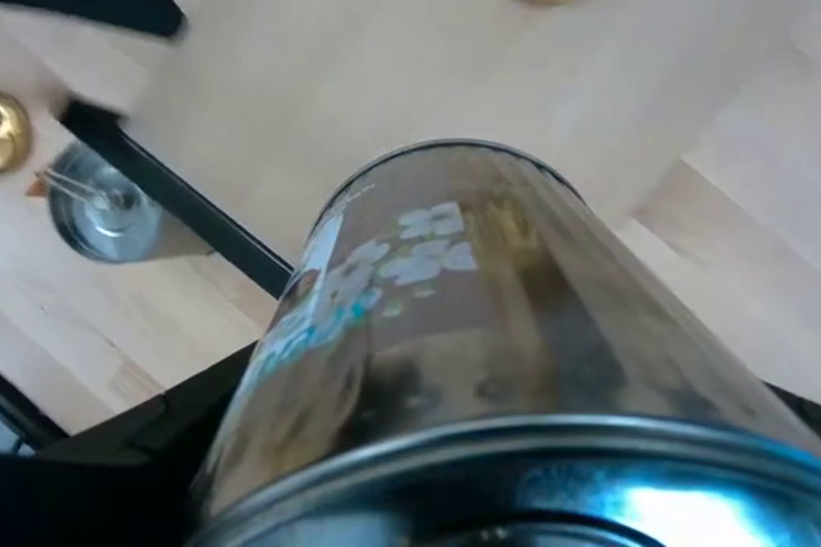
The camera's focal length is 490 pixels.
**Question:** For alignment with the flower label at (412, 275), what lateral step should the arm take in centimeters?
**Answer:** left by 1.2 cm

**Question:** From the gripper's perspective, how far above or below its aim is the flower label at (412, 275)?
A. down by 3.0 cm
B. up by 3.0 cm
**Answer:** B.

